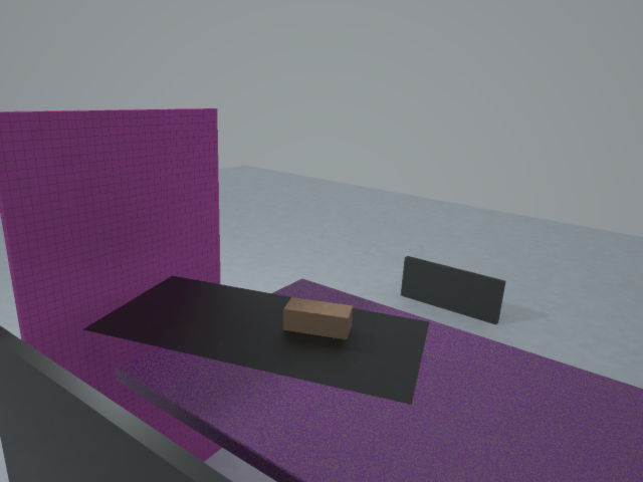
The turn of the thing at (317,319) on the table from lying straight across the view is 13 degrees.
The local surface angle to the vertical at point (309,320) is 0 degrees.
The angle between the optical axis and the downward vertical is 72 degrees.
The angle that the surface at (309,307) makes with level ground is 2 degrees.
